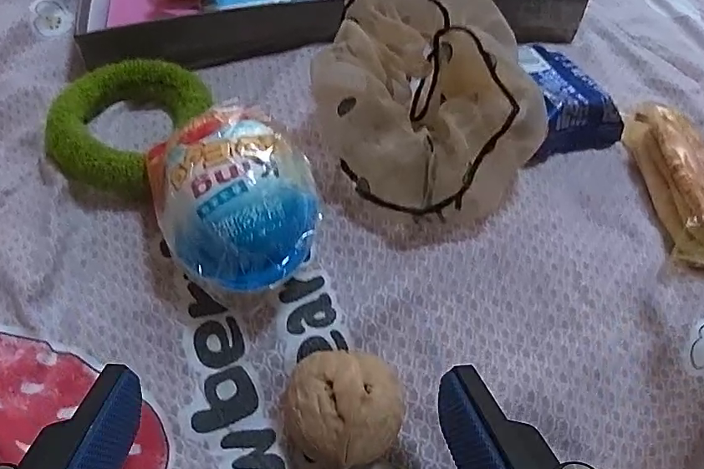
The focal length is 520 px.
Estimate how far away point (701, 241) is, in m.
0.161
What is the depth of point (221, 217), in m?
0.147
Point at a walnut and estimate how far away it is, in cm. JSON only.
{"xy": [342, 397], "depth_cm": 12.7}
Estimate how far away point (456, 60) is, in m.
0.180
